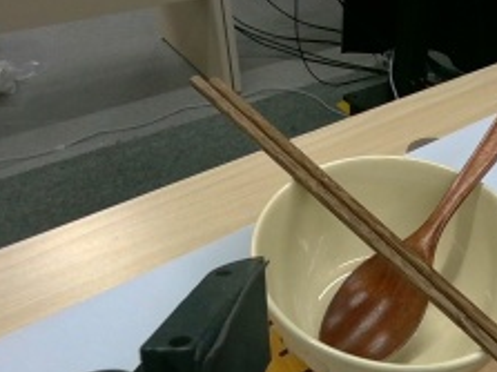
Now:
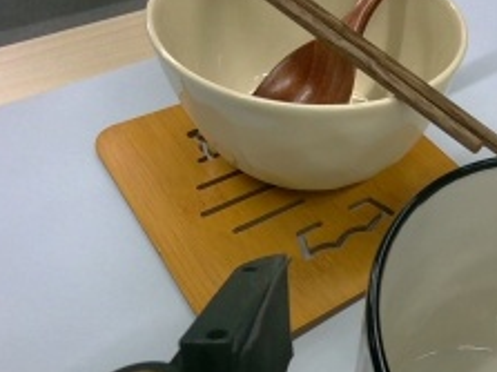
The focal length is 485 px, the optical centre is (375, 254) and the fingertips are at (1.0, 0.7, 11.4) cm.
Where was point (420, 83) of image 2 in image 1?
out of view
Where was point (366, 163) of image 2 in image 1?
out of view
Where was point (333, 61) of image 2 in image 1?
[405, 280]
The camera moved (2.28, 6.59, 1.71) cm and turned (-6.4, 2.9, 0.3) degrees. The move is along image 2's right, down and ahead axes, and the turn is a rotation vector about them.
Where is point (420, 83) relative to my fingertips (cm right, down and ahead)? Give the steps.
Same point in image 1: out of view, so can't triangulate
Depth ~ 15.5 cm
Right of the camera = (x - centre x) * depth / focal length = (420 - 375) * 15.5 / 485 = 1.4 cm
Down from the camera = (y - centre y) * depth / focal length = (83 - 254) * 15.5 / 485 = -5.5 cm
From the fingertips = (right, down, depth) - fingertips = (1.4, -5.5, 15.5) - (1.0, 0.7, 11.4) = (0.4, -6.2, 4.1) cm
Between the fingers? no
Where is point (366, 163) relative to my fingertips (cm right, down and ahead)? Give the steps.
Same point in image 1: out of view, so can't triangulate
Depth ~ 18.4 cm
Right of the camera = (x - centre x) * depth / focal length = (366 - 375) * 18.4 / 485 = -0.3 cm
Down from the camera = (y - centre y) * depth / focal length = (163 - 254) * 18.4 / 485 = -3.5 cm
From the fingertips = (right, down, depth) - fingertips = (-0.3, -3.5, 18.4) - (1.0, 0.7, 11.4) = (-1.3, -4.2, 7.0) cm
Between the fingers? no
